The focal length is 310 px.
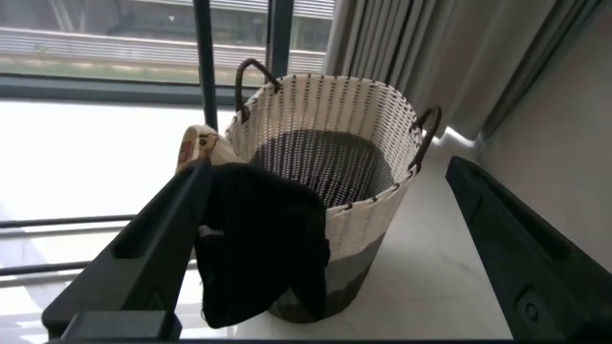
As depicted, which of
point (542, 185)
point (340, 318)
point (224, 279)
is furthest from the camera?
point (542, 185)

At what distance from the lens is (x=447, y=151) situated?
132.2cm

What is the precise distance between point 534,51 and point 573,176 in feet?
1.525

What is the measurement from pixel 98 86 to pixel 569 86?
170.5 centimetres

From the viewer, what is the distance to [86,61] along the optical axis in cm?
123.0

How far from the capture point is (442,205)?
3.543 ft

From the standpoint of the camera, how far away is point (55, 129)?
106.2 centimetres

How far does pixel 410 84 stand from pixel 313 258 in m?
0.952

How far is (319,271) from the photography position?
0.408m

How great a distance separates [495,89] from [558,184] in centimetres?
42.3

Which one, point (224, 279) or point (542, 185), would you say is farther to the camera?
point (542, 185)

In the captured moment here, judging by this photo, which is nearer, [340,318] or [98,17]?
[340,318]

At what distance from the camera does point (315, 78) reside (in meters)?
0.700

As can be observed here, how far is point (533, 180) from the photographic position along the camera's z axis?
108.6 centimetres

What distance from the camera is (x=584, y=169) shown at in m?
0.951

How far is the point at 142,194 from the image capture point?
0.926 metres

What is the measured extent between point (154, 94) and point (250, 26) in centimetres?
47.4

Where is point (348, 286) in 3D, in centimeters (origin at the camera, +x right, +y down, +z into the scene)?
(9.1, 23.4, 64.7)

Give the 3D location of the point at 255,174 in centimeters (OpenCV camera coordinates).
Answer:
(-5.6, 0.1, 35.2)

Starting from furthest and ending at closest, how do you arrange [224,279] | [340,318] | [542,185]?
[542,185] → [340,318] → [224,279]

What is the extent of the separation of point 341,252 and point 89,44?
1.301 metres

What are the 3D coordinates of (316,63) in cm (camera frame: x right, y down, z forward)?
(4.8, -48.3, 135.5)

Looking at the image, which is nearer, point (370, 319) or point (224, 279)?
point (224, 279)
